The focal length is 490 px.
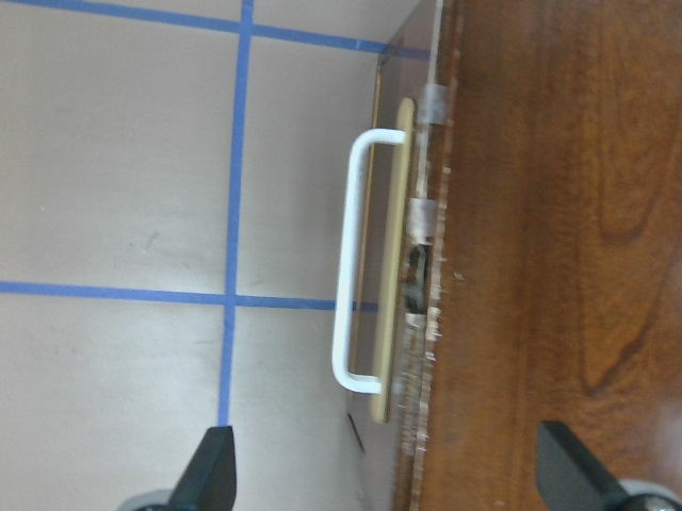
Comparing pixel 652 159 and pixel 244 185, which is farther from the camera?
pixel 244 185

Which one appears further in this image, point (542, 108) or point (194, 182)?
point (194, 182)

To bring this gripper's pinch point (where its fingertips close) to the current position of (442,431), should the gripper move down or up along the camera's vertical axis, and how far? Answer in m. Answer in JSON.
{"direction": "down", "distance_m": 0.039}

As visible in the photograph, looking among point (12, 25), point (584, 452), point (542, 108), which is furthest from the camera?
point (12, 25)

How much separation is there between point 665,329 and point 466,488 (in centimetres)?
14.9

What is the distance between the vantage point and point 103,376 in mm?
446

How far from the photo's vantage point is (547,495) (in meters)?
0.139

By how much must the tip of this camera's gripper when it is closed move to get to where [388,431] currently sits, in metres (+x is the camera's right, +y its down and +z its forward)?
(0.015, 0.051, 0.149)

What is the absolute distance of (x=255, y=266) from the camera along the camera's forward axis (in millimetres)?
456

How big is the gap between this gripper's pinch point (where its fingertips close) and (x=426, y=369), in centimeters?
11.2

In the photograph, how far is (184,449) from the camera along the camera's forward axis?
466 mm

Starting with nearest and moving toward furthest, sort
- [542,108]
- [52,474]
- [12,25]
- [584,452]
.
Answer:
[584,452]
[542,108]
[12,25]
[52,474]

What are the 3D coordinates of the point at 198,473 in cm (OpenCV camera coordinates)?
(-3.5, 5.2, 11.8)

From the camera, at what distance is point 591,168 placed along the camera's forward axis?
10.62 inches

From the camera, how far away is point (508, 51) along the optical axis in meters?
0.255

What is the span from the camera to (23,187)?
417 mm

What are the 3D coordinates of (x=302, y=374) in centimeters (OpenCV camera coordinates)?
(-4.0, 11.2, 47.5)

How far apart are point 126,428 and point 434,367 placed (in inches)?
12.87

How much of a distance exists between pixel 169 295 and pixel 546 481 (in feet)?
1.233

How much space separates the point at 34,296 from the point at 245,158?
0.219 meters

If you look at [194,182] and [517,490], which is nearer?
[517,490]

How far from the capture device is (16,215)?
419mm

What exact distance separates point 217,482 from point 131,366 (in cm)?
36.4

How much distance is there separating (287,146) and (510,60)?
0.776 feet

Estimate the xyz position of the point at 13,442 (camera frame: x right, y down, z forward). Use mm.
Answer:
(-296, 166, 440)

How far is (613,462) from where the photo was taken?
0.970ft

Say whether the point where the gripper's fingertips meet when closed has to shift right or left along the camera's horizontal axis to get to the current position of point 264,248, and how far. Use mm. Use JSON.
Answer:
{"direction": "left", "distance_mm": 85}
